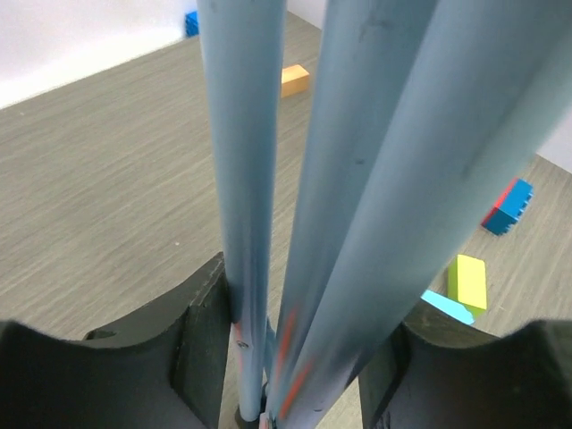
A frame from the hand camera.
Query: What distance is point [24, 230] from the camera at?
[A] 8.4 cm [B] 34.3 cm [C] 13.5 cm [D] 21.5 cm
Result: B
Query: Distance between point [152, 276] and point [61, 209] please
[A] 5.2 cm [B] 17.0 cm [C] 7.7 cm [D] 11.4 cm
Result: D
Query: Can you tell how far point [178, 298] is from the camera?
[A] 9.8 cm [B] 19.9 cm [C] 14.0 cm
Result: A
Query: What's the z-distance of point [555, 202] from the camera?
[A] 44.9 cm [B] 82.0 cm [C] 149.7 cm
Result: A
Query: how far between point [178, 298] and point [144, 188]
[A] 31.5 cm [B] 7.4 cm [C] 15.3 cm
Result: A
Query: depth of point [61, 209]
[A] 36.1 cm [B] 56.4 cm
Result: A
Query: How far is point [522, 321] to point [24, 230]?
[A] 45.5 cm [B] 68.8 cm [C] 104.2 cm [D] 157.6 cm
Result: A
